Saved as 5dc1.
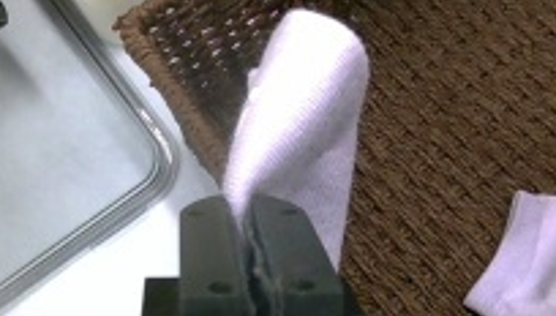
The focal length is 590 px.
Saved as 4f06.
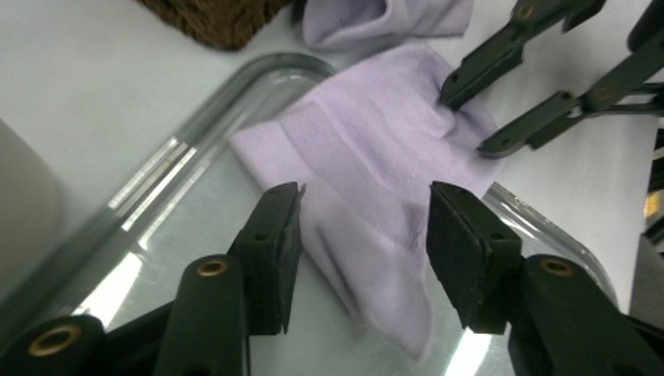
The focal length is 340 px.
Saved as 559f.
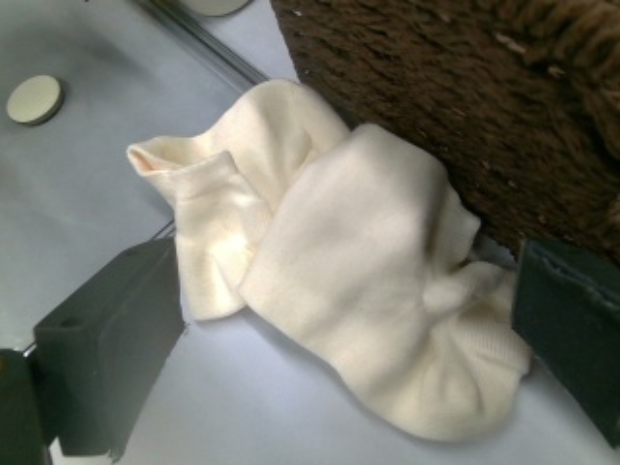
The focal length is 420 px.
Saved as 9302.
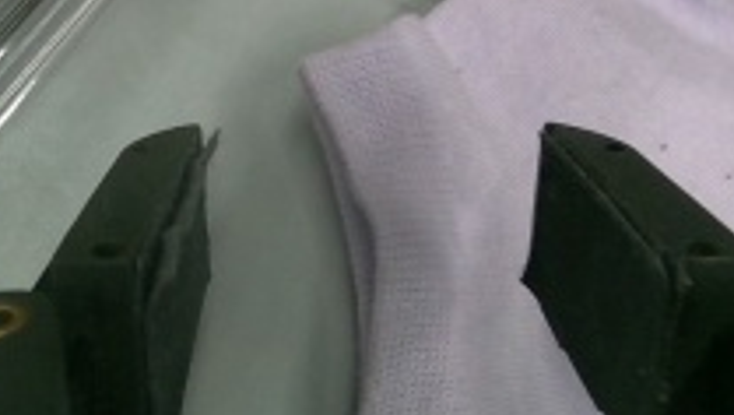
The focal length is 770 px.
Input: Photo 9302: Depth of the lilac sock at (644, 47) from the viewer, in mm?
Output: 152 mm
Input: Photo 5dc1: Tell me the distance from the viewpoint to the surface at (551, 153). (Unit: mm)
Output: 358 mm
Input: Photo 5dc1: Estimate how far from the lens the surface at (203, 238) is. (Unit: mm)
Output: 93 mm
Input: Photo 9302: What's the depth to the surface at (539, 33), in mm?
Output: 143 mm
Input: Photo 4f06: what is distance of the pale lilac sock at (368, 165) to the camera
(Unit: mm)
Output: 124 mm
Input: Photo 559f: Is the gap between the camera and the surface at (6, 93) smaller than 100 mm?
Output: no
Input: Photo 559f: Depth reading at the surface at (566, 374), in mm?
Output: 78 mm
